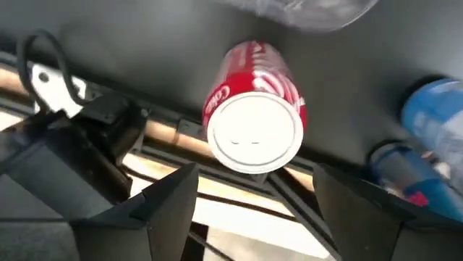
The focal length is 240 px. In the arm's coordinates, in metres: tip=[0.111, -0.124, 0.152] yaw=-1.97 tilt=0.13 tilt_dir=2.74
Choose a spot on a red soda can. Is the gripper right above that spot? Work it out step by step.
Red soda can: at (252, 130)
Spot straight below the gripper: (250, 133)
Gap right in the picture ~ 0.001 m
Gap up in the picture ~ 0.002 m
Picture right, in the arm's axes = (cos(yaw), sin(yaw)) = (cos(-1.97), sin(-1.97)) = (-0.389, -0.921)
Picture up, in the arm's axes = (-sin(yaw), cos(yaw)) = (0.921, -0.389)
Move = gap right * picture right + gap up * picture up = 0.001 * (-0.389, -0.921) + 0.002 * (0.921, -0.389) = (0.001, -0.002) m
Target = tip + move = (0.111, -0.124) + (0.001, -0.002) = (0.112, -0.126) m
Distance to move = sqrt(0.001**2 + (-0.002)**2) = 0.002 m
Lined up (within 0.02 m)? 0.002 < 0.02, so yes
